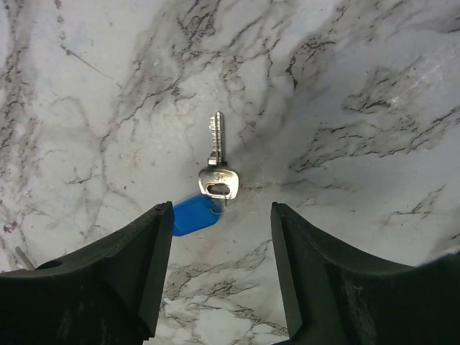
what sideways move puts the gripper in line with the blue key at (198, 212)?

Just about 1.5cm to the left.

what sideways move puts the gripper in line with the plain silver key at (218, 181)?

Just about 0.3cm to the left.

